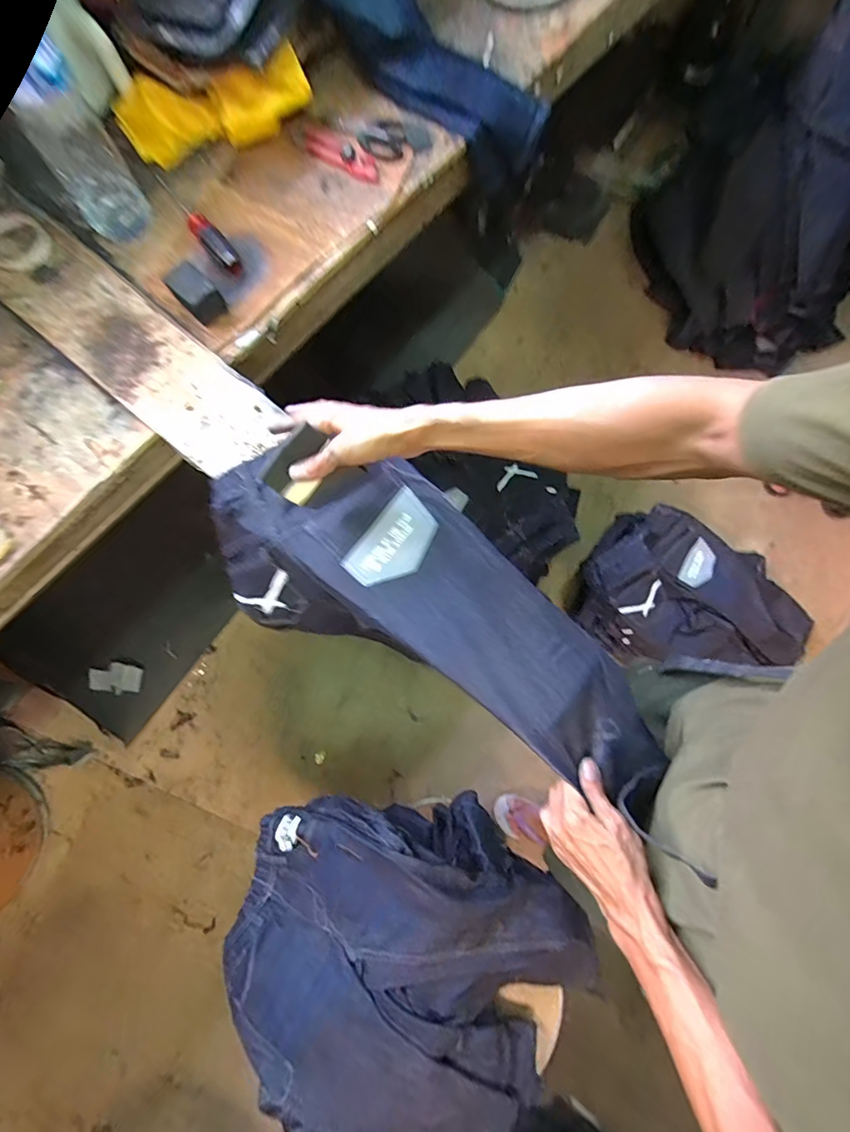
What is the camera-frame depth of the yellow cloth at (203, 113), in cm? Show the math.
Edges: (120, 130), (305, 74)
Actual size across the view: about 28.6 cm
Size in pixels = sqrt((305 - 120)^2 + (130 - 74)^2) = 193 px
Focal length: about 470 px
Distance from the camera = focal length * actual size / size in pixels = 470 * 28.6 / 193 = 69.6 cm
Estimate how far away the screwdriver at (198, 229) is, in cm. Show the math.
Edges: (157, 176), (241, 273)
Actual size across the view: about 18.3 cm
Size in pixels = sqrt((241 - 157)^2 + (273 - 176)^2) = 128 px
Distance from the camera = focal length * actual size / size in pixels = 470 * 18.3 / 128 = 67.2 cm
